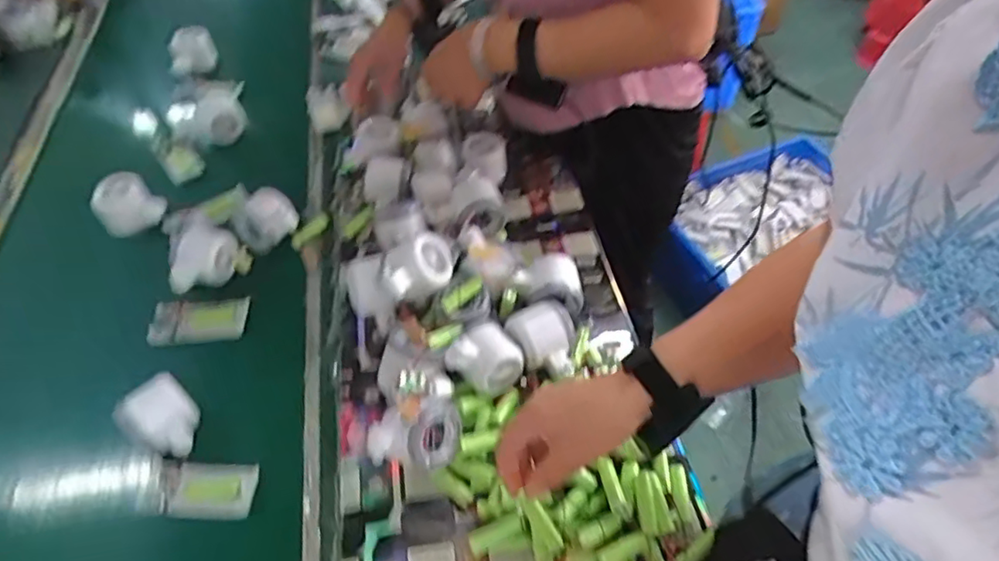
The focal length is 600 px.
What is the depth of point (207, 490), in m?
0.549
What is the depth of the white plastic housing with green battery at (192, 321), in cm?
67.8
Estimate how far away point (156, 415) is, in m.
0.558
